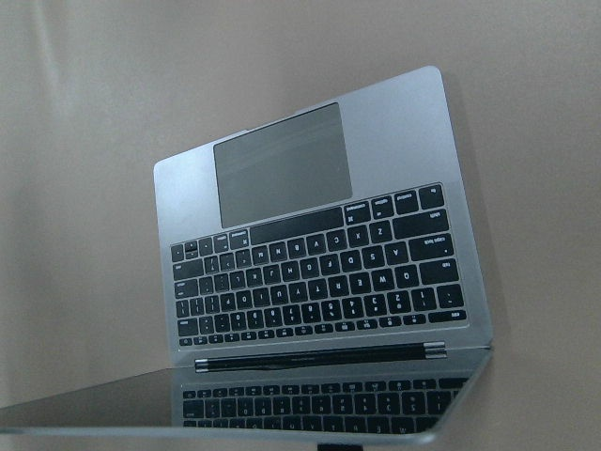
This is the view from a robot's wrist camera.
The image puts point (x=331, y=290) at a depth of 14.1 in.
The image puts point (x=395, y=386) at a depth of 8.7 in.
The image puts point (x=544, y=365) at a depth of 11.5 in.
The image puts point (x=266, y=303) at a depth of 15.2 in.
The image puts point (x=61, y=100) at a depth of 22.3 in.
